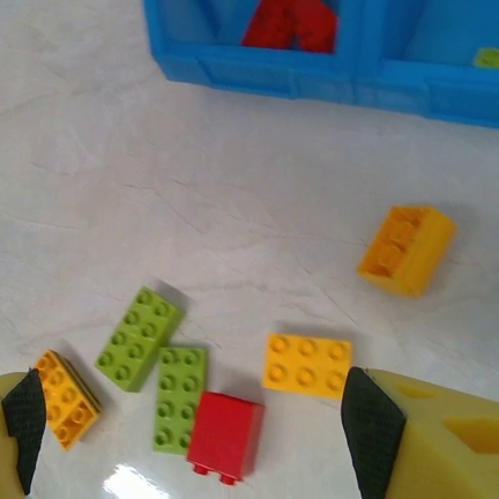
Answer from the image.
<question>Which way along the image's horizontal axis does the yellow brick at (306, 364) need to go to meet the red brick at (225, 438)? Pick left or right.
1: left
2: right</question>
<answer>1: left</answer>
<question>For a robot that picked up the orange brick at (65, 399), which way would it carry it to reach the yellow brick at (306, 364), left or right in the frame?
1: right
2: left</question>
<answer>1: right</answer>
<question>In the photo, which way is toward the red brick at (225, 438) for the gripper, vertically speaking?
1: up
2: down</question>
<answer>2: down</answer>
